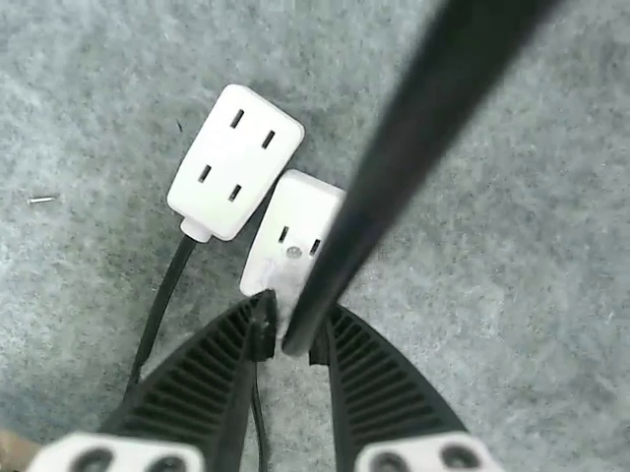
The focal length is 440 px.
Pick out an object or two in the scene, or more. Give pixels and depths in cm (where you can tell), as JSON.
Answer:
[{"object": "larger outlet socket", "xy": [234, 162], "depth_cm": 15.1}, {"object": "tabletop", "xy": [512, 296], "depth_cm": 18.3}, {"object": "smaller outlet socket", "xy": [286, 241], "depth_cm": 16.2}, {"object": "black cable", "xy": [423, 118]}]

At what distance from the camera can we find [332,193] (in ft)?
0.526

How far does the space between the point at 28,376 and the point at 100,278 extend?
0.206ft

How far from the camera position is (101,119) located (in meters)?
0.166

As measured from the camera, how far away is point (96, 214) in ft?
0.586

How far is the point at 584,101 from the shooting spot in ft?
0.508

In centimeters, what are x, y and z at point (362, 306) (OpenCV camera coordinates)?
(1.6, 3.0, 18.8)

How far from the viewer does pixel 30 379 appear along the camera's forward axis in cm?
20.2

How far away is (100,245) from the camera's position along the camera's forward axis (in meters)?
0.183

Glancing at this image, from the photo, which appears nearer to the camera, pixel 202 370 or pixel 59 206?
pixel 202 370

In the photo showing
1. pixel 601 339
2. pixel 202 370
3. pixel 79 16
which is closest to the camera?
pixel 202 370

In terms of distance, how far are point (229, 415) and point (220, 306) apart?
0.103m

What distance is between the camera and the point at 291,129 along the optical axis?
14.9 centimetres

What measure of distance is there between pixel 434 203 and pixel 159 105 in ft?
0.357

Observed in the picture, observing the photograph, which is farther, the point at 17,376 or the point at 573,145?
the point at 17,376

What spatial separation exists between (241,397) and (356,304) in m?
0.094

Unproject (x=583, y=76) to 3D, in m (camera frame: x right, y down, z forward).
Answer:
(0.088, -0.055, 0.152)

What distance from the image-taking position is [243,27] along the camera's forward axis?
6.03 inches
